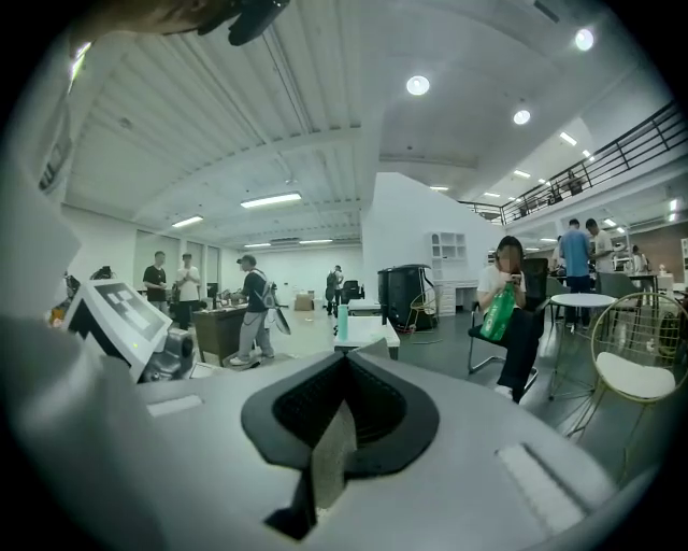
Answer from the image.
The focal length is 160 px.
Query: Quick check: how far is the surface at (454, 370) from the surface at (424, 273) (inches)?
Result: 60.6 inches.
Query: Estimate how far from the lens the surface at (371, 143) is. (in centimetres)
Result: 150.2 centimetres.
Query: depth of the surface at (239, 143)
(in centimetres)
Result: 152.1 centimetres.
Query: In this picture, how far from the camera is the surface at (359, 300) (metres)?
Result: 2.788 metres.
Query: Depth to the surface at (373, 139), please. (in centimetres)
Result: 143.3 centimetres.
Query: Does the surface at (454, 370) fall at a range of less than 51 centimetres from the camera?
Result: No.
